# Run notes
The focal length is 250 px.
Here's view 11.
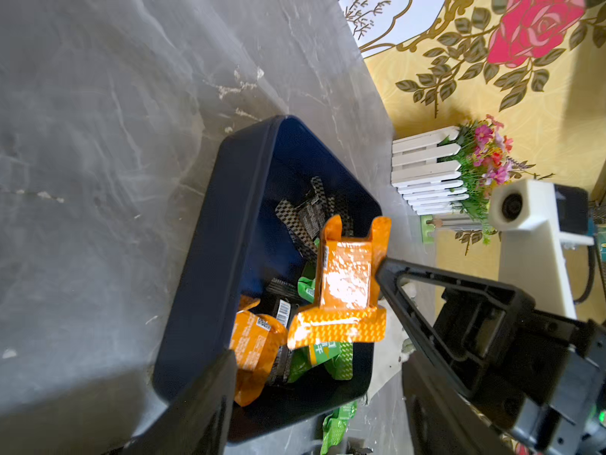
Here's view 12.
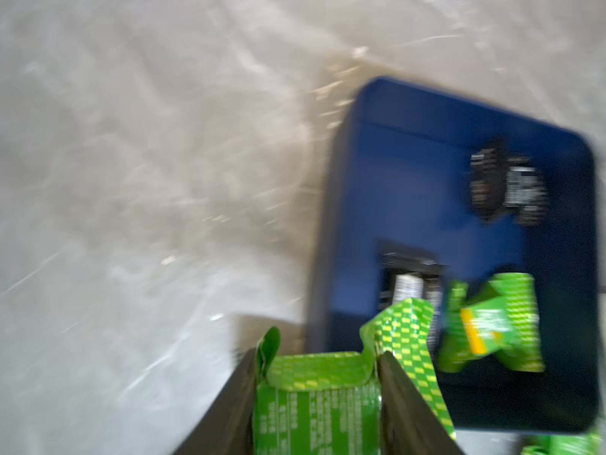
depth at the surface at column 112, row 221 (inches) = 7.2
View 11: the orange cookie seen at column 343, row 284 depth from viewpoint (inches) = 6.5
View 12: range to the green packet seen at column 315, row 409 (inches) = 2.8
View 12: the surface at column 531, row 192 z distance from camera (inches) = 7.7
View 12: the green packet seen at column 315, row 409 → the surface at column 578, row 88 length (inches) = 14.9
